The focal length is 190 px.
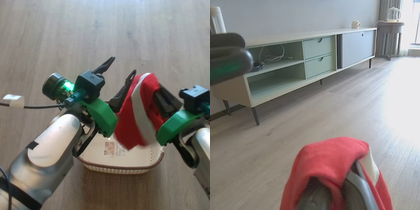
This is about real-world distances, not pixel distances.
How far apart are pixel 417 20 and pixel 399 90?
211.4 cm

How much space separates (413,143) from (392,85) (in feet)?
3.343

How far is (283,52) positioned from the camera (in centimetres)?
154.8

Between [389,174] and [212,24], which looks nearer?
[389,174]

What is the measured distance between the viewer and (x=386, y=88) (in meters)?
1.818

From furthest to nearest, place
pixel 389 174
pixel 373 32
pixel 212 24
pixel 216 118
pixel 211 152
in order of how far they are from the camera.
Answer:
pixel 373 32 > pixel 216 118 > pixel 212 24 > pixel 211 152 > pixel 389 174

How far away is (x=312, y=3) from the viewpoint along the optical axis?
6.616 ft

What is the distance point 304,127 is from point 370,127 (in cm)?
42.6

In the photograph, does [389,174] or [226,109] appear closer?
[389,174]

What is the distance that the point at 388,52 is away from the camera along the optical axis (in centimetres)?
313.9

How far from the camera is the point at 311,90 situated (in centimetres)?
194.6

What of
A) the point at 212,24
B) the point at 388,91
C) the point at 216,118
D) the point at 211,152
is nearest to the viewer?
the point at 211,152

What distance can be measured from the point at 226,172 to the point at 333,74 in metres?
1.744

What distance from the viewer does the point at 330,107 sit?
1.516 m

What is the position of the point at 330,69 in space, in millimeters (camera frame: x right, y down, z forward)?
(154, -347, 1876)

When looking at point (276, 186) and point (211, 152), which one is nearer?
point (276, 186)

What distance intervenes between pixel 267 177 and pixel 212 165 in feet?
1.082

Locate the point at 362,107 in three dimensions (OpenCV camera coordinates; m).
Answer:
(0.377, 0.017, 1.484)

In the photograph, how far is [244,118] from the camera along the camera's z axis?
1.469 m

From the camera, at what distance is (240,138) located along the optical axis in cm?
121.0

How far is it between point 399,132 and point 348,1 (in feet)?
6.702

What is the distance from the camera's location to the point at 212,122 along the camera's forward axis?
4.768ft

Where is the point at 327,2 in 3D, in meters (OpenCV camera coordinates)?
(0.143, -1.147, 2.183)
